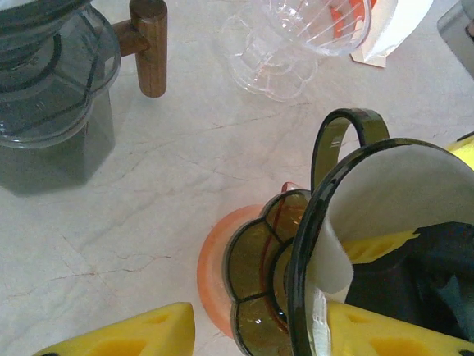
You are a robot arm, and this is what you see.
<question>vertical offset, wrist-cam image, gripper line to the smoky dark dripper at (x=304, y=247)
(in cm) A rough figure will do.</question>
<answer>Up by 2 cm</answer>
<question>vertical offset, wrist-cam image, gripper line to the wooden handle at (x=148, y=41)
(in cm) A rough figure will do.</question>
<answer>Up by 7 cm</answer>
<question>Across and up/down, how far is the white coffee filter at (x=398, y=189) from where the TCP is pointing, in cm? A rough figure will do.</question>
<answer>Right by 5 cm, up by 2 cm</answer>
<question>left shift needed to align gripper with the smoky dark dripper at (x=304, y=247)? Yes or no?</question>
<answer>No</answer>
<question>Estimate the camera's range to the wooden handle at (x=148, y=41). (in cm) A rough figure will do.</question>
<answer>18 cm</answer>
<question>Relative to the gripper, is the wooden handle at (x=148, y=41) on the left? Yes or no?</question>
<answer>Yes</answer>
<question>What is the forward (approach-axis) distance from the jaw tips to the white coffee filter at (x=398, y=189), in cm? A rough figure will do.</question>
<answer>4 cm</answer>
